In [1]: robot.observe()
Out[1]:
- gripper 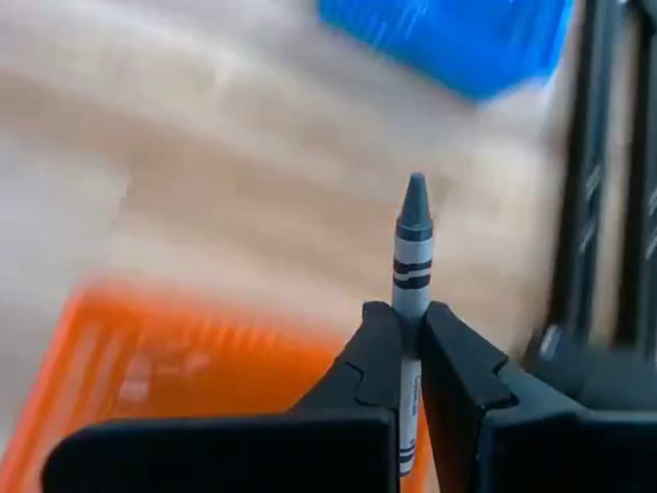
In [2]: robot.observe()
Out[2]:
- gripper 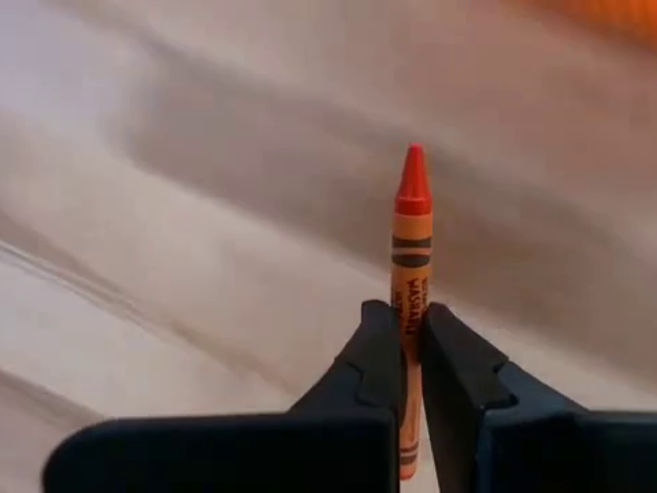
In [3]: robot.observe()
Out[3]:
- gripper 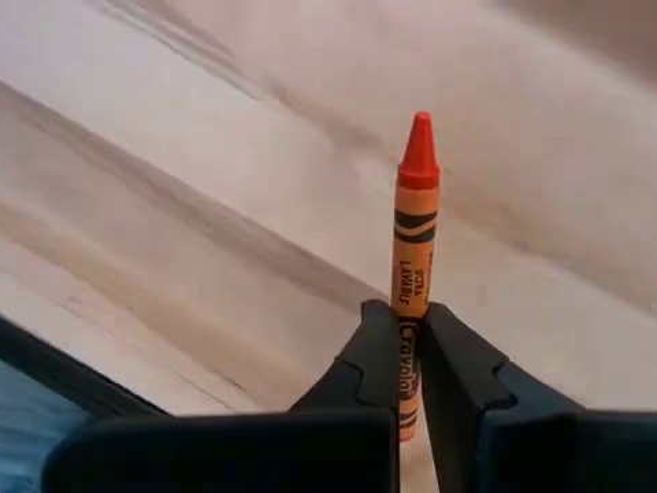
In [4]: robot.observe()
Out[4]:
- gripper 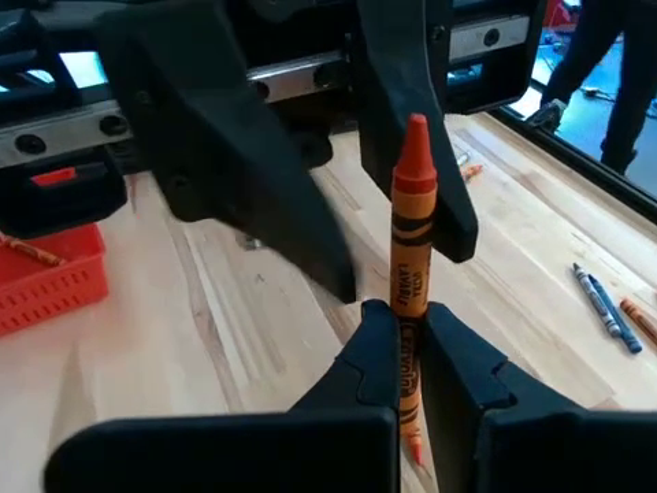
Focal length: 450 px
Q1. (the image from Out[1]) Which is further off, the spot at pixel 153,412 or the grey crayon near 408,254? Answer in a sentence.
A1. The farther one is the spot at pixel 153,412.

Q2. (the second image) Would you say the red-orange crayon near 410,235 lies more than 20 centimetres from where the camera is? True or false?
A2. false

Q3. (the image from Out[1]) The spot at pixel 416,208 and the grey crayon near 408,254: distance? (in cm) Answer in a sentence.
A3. That's roughly 0.9 centimetres.

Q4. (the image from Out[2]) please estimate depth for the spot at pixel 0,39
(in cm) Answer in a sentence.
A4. The camera is 15.6 centimetres from the spot at pixel 0,39.

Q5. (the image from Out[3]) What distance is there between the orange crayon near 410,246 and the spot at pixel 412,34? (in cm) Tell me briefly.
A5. Around 6.7 centimetres, point to point.

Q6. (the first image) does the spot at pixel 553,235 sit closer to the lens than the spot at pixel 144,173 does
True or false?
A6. false

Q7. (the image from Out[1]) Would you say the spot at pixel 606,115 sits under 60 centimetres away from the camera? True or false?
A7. true

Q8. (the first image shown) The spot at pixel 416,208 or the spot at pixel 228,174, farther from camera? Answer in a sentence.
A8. The spot at pixel 228,174, it's more distant.

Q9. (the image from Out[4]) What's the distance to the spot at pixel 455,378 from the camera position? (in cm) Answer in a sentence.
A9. The camera is 6.8 centimetres from the spot at pixel 455,378.

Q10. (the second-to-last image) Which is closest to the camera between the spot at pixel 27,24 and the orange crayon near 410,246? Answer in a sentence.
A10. The orange crayon near 410,246 is closer to the camera.

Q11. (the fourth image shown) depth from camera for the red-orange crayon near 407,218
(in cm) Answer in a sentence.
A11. The camera is 8.3 centimetres from the red-orange crayon near 407,218.

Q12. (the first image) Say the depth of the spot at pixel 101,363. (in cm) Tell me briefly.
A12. Close to 19.8 centimetres.

